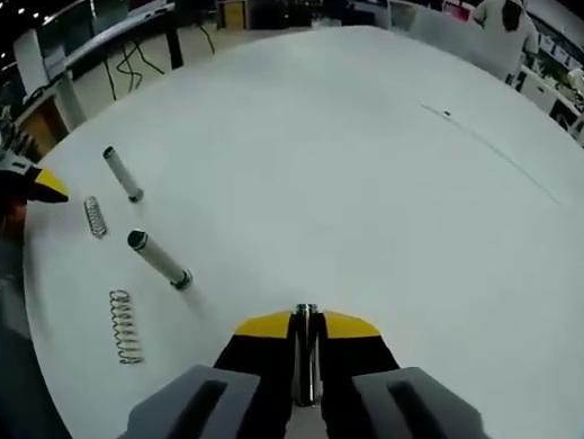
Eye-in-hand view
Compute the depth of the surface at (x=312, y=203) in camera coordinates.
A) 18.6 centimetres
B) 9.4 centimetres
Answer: A
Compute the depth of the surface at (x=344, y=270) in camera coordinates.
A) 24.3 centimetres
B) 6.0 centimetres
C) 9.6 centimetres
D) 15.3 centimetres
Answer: D
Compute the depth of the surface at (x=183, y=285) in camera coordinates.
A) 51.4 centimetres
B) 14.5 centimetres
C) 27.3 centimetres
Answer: B
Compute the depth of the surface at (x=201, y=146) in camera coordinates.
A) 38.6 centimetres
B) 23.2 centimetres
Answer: B
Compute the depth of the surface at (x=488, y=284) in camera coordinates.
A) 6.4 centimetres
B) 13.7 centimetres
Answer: B
